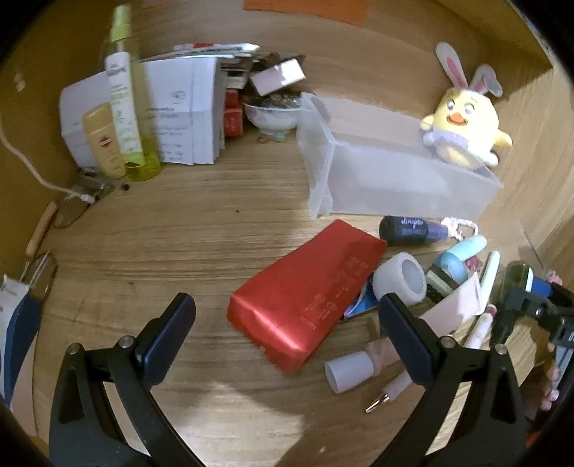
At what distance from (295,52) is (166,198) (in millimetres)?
310

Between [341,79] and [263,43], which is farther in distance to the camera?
[341,79]

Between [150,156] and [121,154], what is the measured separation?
3.8 centimetres

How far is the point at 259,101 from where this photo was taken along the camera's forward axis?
10.66 inches

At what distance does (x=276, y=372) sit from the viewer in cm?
11.2

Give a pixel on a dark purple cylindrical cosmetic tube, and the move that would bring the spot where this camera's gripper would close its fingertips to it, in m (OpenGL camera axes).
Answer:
(413, 230), offset (0.112, 0.037, -0.041)

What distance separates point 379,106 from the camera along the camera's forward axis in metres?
0.37

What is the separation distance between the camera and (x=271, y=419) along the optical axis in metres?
0.09

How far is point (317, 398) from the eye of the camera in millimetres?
102

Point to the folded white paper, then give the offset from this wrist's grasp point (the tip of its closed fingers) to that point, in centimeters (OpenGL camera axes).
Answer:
(187, 111), offset (-10.8, 16.5, -6.5)

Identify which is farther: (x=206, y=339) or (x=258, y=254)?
(x=258, y=254)

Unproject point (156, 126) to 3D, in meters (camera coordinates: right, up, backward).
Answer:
(-0.153, 0.125, -0.206)

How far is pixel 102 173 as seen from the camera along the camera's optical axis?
203mm

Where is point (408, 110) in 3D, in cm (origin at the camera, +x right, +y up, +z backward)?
(26.4, 26.6, -37.3)

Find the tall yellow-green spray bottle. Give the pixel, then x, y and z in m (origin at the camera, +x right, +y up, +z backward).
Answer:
[126, 108], at (-0.167, 0.129, -0.156)

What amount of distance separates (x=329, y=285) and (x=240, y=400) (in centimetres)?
9.0

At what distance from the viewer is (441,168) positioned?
0.16 metres

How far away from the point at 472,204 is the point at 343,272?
0.21 meters

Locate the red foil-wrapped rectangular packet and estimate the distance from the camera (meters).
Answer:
[305, 298], 0.122 meters

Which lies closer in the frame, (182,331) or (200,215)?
(182,331)

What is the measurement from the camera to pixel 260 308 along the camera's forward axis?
0.11 m
